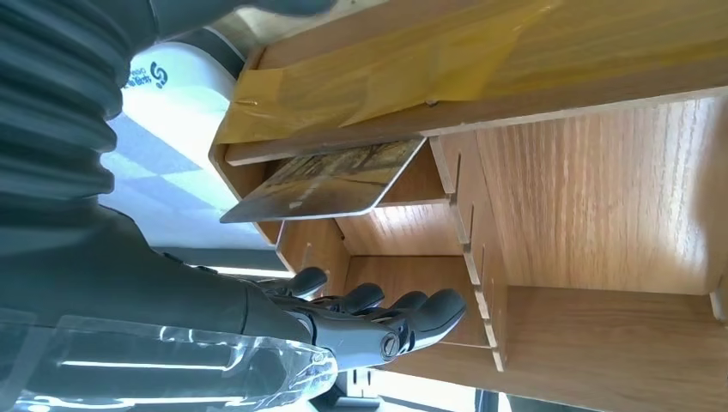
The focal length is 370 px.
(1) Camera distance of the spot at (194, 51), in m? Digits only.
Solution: 0.171
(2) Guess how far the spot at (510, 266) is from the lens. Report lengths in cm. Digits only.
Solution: 21.7
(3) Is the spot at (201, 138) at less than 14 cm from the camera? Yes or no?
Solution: No.
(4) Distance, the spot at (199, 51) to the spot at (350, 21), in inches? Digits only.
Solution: 2.9
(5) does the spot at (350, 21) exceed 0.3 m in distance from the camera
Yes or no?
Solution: No.
